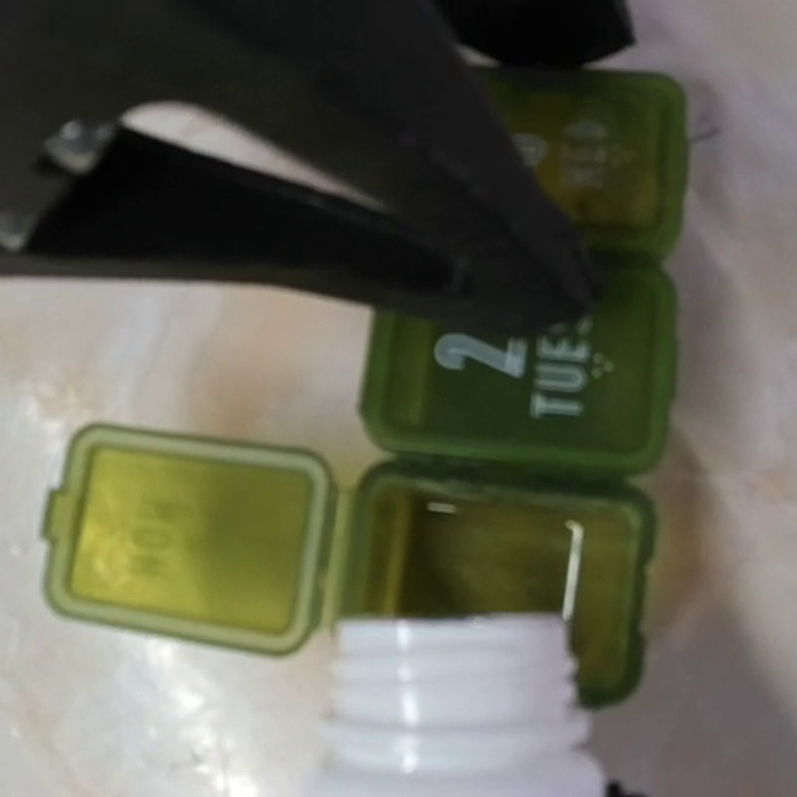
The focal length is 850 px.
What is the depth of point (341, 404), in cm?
13.8
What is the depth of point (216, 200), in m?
0.091
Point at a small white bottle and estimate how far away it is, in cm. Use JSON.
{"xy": [449, 706], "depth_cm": 7.8}
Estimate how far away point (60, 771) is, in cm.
13.3
